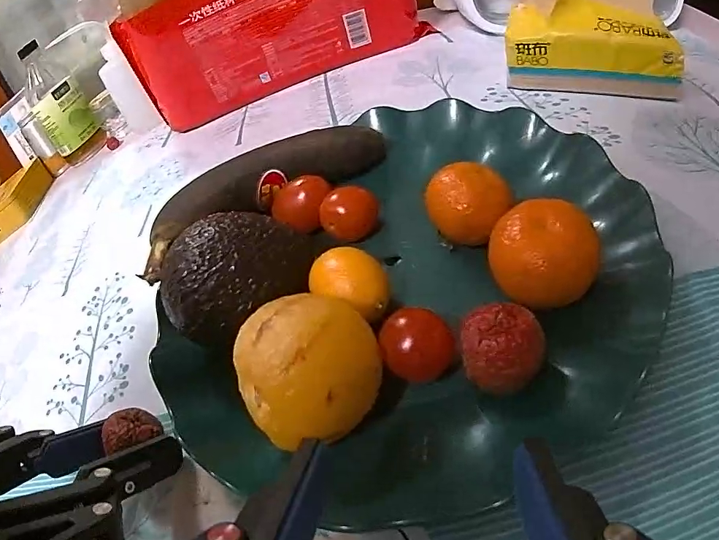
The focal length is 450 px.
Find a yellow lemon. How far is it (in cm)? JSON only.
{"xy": [306, 354], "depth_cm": 13.3}
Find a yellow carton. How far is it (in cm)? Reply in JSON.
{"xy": [585, 28], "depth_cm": 24.7}
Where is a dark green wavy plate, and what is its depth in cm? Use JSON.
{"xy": [427, 457], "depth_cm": 15.1}
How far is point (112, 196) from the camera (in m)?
0.35
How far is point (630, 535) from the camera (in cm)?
7.3
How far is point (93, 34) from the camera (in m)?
0.33
